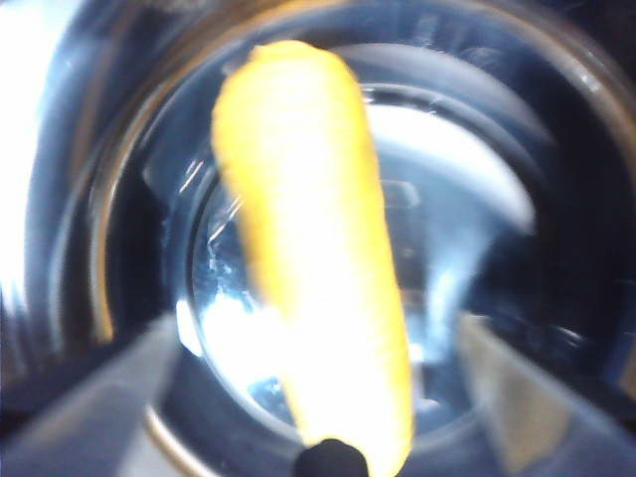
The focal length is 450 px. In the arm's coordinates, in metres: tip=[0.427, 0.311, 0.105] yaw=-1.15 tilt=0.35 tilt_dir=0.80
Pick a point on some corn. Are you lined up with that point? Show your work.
Corn: at (313, 259)
Going straight down, the gripper lands at: (329, 344)
Gap right in the image ≈ -0.003 m
Gap up in the image ≈ 0.024 m
Image right, in the arm's axes = (cos(yaw), sin(yaw)) = (cos(-1.15), sin(-1.15)) = (0.408, -0.913)
Image up, in the arm's axes = (-sin(yaw), cos(yaw)) = (0.913, 0.408)
Move = gap right × image right + gap up × image up = -0.003 × (0.408, -0.913) + 0.024 × (0.913, 0.408) = (0.021, 0.013) m
Target = tip + move = (0.427, 0.311) + (0.021, 0.013) = (0.448, 0.324) m
Distance to move = √(0.021² + 0.013²) = 0.025 m
Lined up (within 0.02 m)? 0.025 ≥ 0.02, so no
